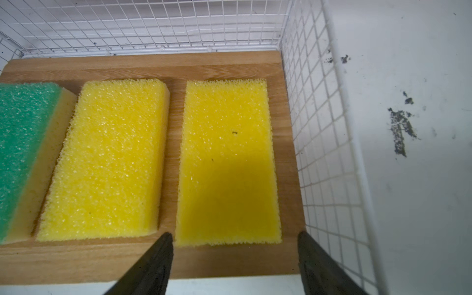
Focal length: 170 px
how big is the yellow sponge at pixel (102, 201) lengthwise
a: 55 centimeters
b: 121 centimeters
c: 25 centimeters
d: 12 centimeters
d
Taking depth into account, what's the distance between the yellow sponge at pixel (102, 201) and the bottom board at pixel (99, 259)?
a: 4 centimeters
b: 8 centimeters
a
